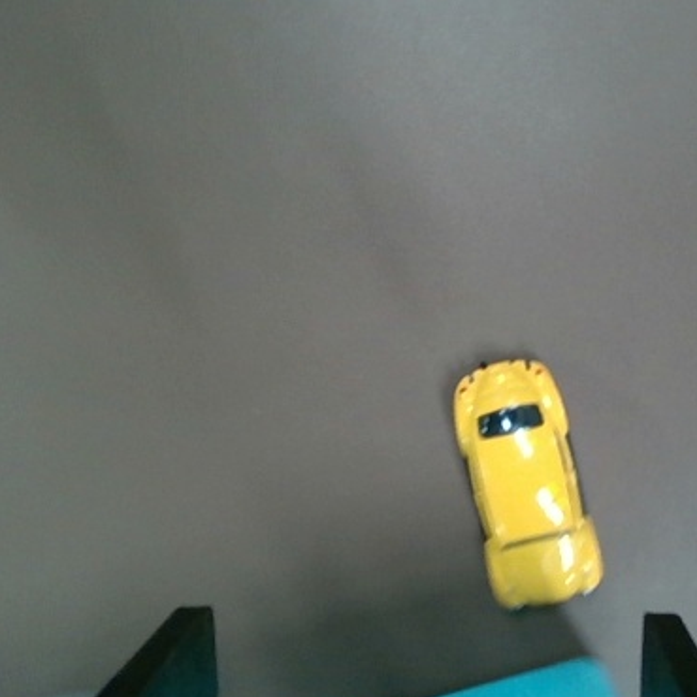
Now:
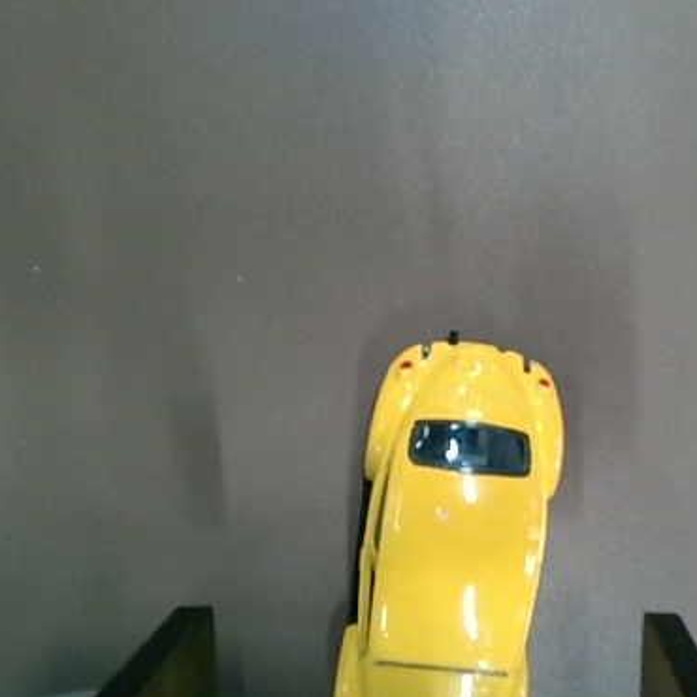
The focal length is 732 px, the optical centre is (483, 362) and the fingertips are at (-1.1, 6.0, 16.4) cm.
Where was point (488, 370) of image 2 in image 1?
[507, 376]
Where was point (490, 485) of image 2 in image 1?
[528, 436]
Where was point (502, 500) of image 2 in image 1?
[536, 441]
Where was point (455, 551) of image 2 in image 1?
[523, 475]
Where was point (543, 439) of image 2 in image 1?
[549, 402]
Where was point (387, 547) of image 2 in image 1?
[487, 488]
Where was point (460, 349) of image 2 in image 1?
[489, 370]
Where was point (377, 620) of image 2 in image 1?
[497, 529]
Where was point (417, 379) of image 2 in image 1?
[471, 395]
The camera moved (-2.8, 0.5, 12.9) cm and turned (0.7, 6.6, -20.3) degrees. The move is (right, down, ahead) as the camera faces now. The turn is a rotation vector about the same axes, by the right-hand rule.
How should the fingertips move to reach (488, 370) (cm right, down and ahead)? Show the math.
Match in image 1: (507, 376)
Lens distortion: small
Corrected for the turn = (507, 376) rotated by (-0.7, -6.6, 20.3) degrees = (416, 377)
Shift in x = 416 - 488 = -72 px
Pixels from centre = 416 - 483 = -67 px
Depth = (focal length * move right - pixels from centre * move ahead) / shift = (732 * (-2.8) - (-67) * 12.9) / (-72) = (-2049.6 - (-864.3)) / (-72) = -1185.3 / (-72) = 16.5 cm
Right of the camera = (x - centre x) * depth / focal length = (488 - 483) * 16.5 / 732 = 0.1 cm
Down from the camera = (y - centre y) * depth / focal length = (370 - 362) * 16.5 / 732 = 0.2 cm
From the fingertips = (right, down, depth) - fingertips = (0.1, 0.2, 16.5) - (-1.1, 6.0, 16.4) = (1.2, -5.8, 0.1) cm
Is that point where the fingertips would close? no
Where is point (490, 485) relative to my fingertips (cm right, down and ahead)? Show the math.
Match in image 1: (528, 436)
Lens distortion: small
Corrected for the turn = (528, 436) rotated by (-0.7, -6.6, 20.3) degrees = (415, 441)
Shift in x = 415 - 490 = -75 px
Pixels from centre = 415 - 483 = -68 px
Depth = (focal length * move right - pixels from centre * move ahead) / shift = (732 * (-2.8) - (-68) * 12.9) / (-75) = (-2049.6 - (-877.2)) / (-75) = -1172.4 / (-75) = 15.6 cm
Right of the camera = (x - centre x) * depth / focal length = (490 - 483) * 15.6 / 732 = 0.1 cm
Down from the camera = (y - centre y) * depth / focal length = (485 - 362) * 15.6 / 732 = 2.6 cm
From the fingertips = (right, down, depth) - fingertips = (0.1, 2.6, 15.6) - (-1.1, 6.0, 16.4) = (1.2, -3.4, -0.8) cm
Is that point where the fingertips would close? no
